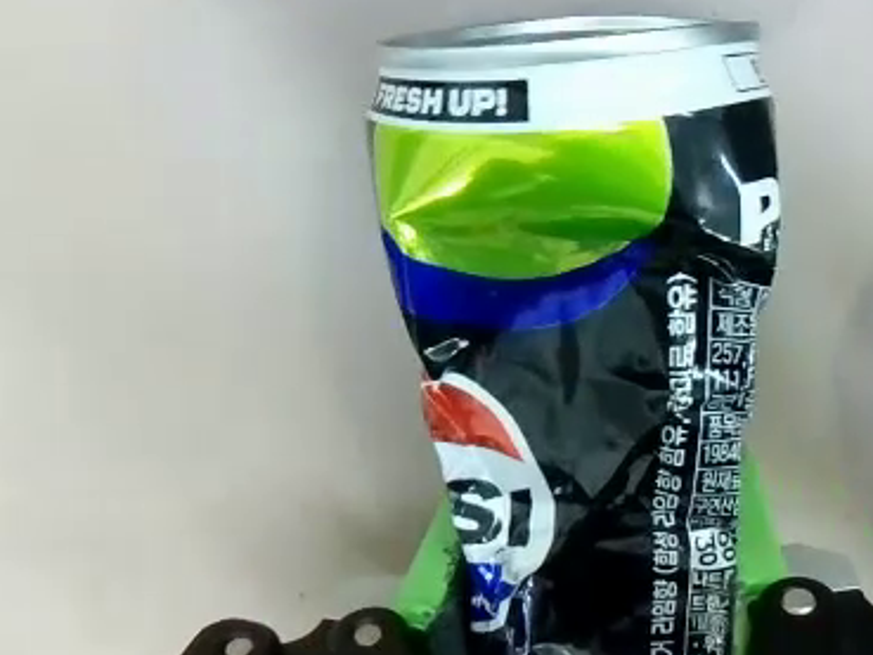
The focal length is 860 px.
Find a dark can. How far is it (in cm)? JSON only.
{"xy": [580, 414], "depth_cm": 10.0}
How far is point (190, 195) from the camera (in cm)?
15.4
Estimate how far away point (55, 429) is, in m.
0.172
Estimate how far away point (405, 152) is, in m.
0.092
